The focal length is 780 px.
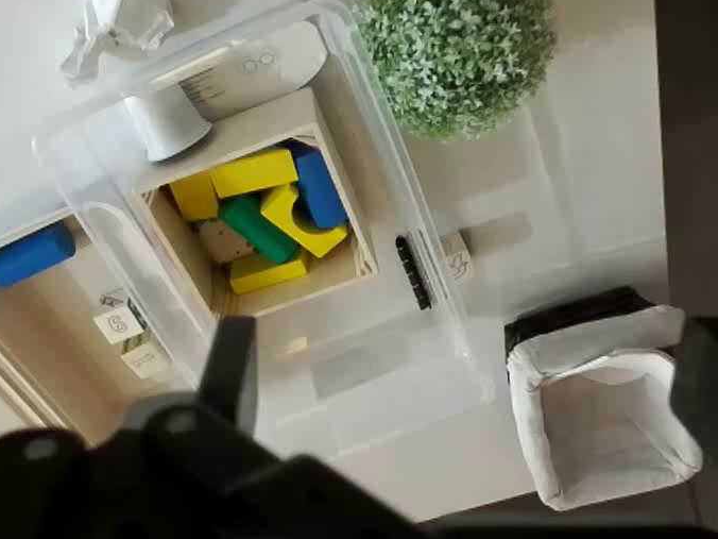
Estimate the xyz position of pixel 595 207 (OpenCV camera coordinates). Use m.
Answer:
(0.191, -0.050, 0.645)

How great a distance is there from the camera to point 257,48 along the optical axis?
20.74 inches

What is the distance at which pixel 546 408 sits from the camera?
701 millimetres

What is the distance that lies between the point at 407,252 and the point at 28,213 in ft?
0.98

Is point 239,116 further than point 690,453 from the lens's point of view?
No

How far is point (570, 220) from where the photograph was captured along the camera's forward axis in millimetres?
648

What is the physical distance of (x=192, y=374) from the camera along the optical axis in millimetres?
684

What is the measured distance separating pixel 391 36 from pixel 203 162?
149mm

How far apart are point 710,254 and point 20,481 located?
1.39m

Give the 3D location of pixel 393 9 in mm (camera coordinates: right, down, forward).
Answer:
(19, -148, 446)

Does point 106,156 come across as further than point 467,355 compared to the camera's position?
No

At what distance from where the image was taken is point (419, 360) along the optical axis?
681mm

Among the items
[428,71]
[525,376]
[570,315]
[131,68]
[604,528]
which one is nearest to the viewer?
[604,528]

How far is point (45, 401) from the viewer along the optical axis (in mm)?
631

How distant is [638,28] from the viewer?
569 millimetres

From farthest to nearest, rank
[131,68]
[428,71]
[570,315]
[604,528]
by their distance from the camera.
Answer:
[570,315] > [131,68] > [428,71] > [604,528]

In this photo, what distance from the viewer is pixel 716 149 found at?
1.23 m

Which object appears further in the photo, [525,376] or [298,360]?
[298,360]

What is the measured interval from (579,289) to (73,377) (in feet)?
1.46

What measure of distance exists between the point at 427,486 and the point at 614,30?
1.552 ft

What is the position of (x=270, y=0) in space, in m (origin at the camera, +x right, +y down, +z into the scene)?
(-0.060, -0.180, 0.518)

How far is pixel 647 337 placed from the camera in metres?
0.61

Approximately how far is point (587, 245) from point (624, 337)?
8.8 centimetres
